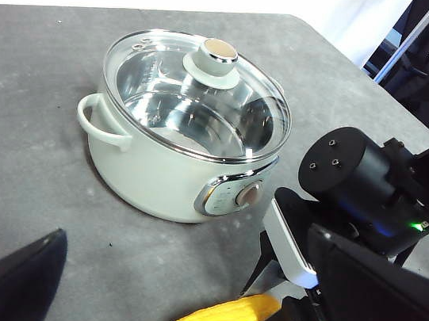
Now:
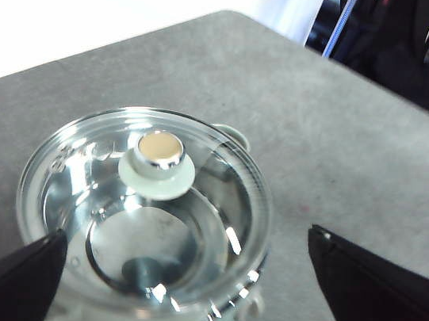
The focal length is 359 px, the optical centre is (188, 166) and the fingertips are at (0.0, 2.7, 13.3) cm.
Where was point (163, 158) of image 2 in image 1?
[219, 55]
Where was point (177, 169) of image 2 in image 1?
[226, 69]
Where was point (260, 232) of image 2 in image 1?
[275, 143]
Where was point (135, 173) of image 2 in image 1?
[195, 66]
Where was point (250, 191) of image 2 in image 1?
[275, 121]
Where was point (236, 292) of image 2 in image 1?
[246, 169]
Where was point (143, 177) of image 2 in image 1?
[200, 69]
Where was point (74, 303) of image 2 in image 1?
[129, 127]
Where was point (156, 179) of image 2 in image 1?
[209, 73]
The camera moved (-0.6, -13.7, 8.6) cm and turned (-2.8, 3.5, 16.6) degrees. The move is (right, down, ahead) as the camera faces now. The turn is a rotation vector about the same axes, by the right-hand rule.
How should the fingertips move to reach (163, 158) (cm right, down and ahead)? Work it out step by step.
Same point in image 1: (219, 55)
Lens distortion: small
Without the rotation = (219, 55) rotated by (2.8, -3.5, -16.6) degrees = (162, 35)
Disparity in y = 35 - 158 = -123 px
Pixels from centre = 35 - 166 = -131 px
Depth = (focal length × move down - pixels from centre × move ahead) / disparity = (359 × (-13.7) - (-131) × 8.6) / (-123) = (-4918.3 - (-1126.6)) / (-123) = -3791.7 / (-123) = 30.8 cm
Right of the camera = (x - centre x) × depth / focal length = (163 - 188) × 30.8 / 359 = -2.1 cm
Down from the camera = (y - centre y) × depth / focal length = (158 - 166) × 30.8 / 359 = -0.7 cm
Offset = (right, down, depth) - fingertips = (-2.1, -0.7, 30.8) - (0.0, 2.7, 13.3) = (-2.1, -3.4, 17.5) cm
Between the fingers? no
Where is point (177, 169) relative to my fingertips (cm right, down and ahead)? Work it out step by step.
Same point in image 1: (226, 69)
Lens distortion: small
Without the rotation = (226, 69) rotated by (2.8, -3.5, -16.6) degrees = (172, 47)
Disparity in y = 47 - 169 = -122 px
Pixels from centre = 47 - 166 = -119 px
Depth = (focal length × move down - pixels from centre × move ahead) / disparity = (359 × (-13.7) - (-119) × 8.6) / (-122) = (-4918.3 - (-1023.4)) / (-122) = -3894.9 / (-122) = 31.9 cm
Right of the camera = (x - centre x) × depth / focal length = (177 - 188) × 31.9 / 359 = -1.0 cm
Down from the camera = (y - centre y) × depth / focal length = (169 - 166) × 31.9 / 359 = 0.3 cm
Offset = (right, down, depth) - fingertips = (-1.0, 0.3, 31.9) - (0.0, 2.7, 13.3) = (-1.0, -2.4, 18.6) cm
Between the fingers? no
